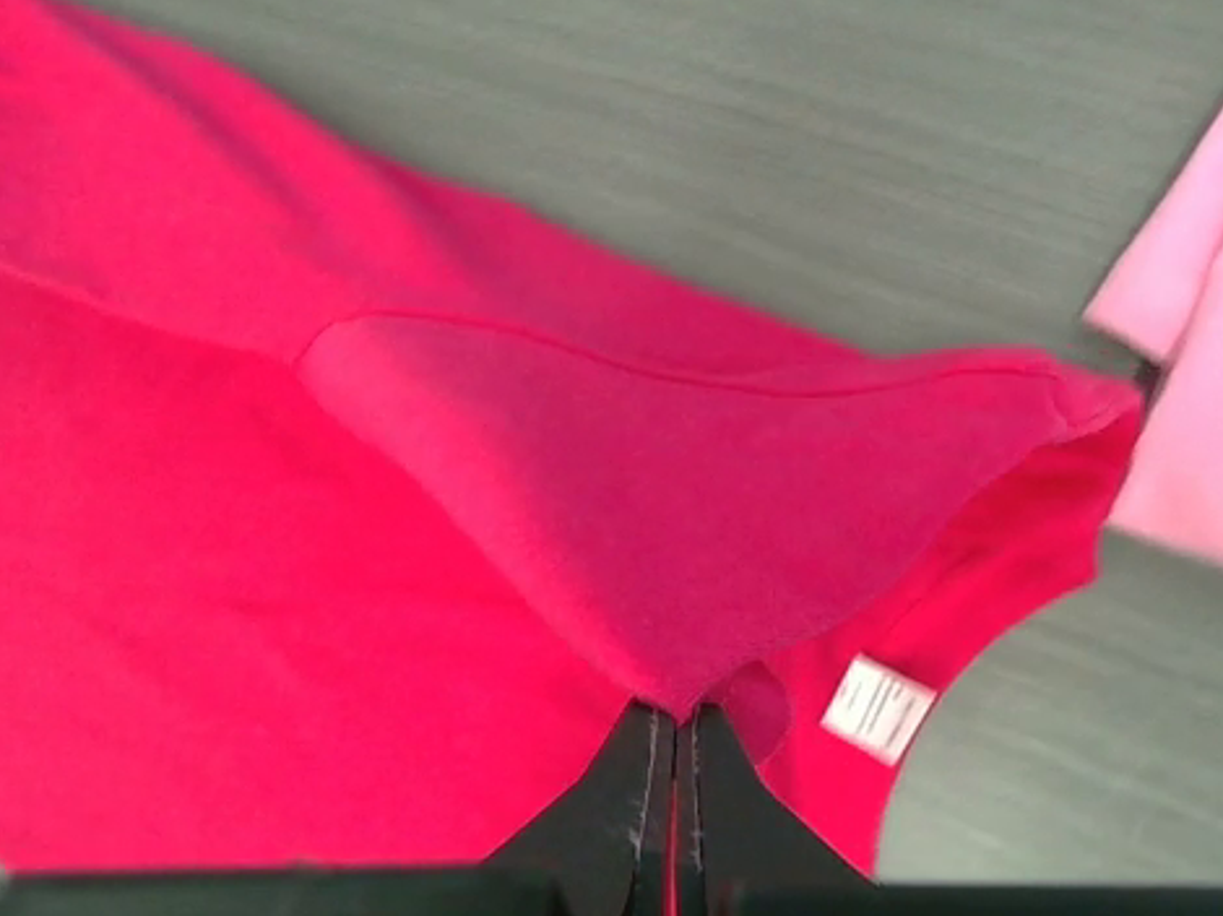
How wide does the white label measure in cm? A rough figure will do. about 3 cm
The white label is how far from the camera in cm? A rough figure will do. about 34 cm
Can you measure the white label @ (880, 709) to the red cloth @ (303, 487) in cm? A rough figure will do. about 23 cm
